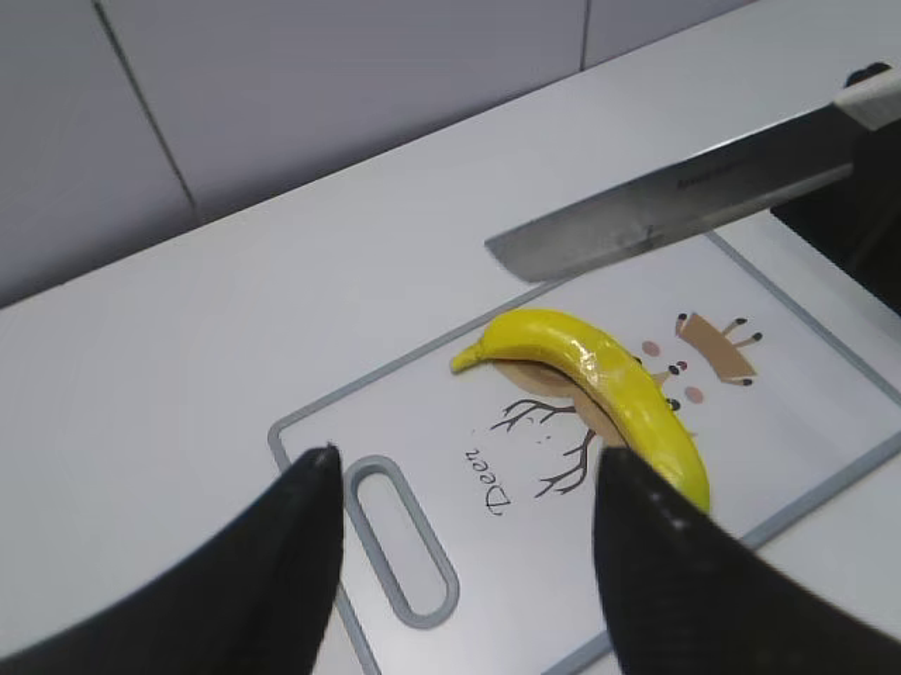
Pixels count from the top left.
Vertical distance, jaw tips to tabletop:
29.3 centimetres
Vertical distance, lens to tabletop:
40.8 centimetres
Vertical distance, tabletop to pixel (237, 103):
8.3 centimetres
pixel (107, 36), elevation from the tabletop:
16.8 centimetres
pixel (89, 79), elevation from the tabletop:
14.3 centimetres
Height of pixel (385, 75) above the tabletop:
5.8 centimetres
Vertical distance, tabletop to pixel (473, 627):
0.0 centimetres
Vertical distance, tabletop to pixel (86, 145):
9.5 centimetres
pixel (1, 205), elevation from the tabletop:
7.3 centimetres
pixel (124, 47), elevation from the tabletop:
15.6 centimetres
